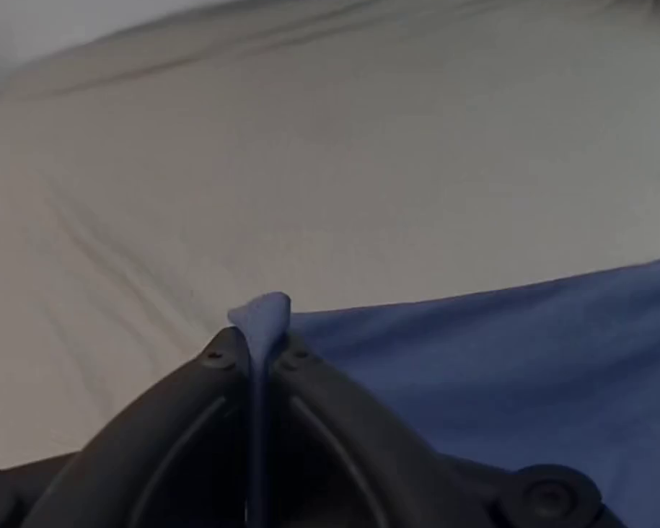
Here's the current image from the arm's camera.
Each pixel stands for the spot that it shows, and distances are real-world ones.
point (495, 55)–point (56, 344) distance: 69.2 cm
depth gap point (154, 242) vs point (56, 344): 7.3 cm
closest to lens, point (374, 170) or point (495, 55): Point (374, 170)
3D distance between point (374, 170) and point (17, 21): 109.9 cm
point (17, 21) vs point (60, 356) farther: Point (17, 21)
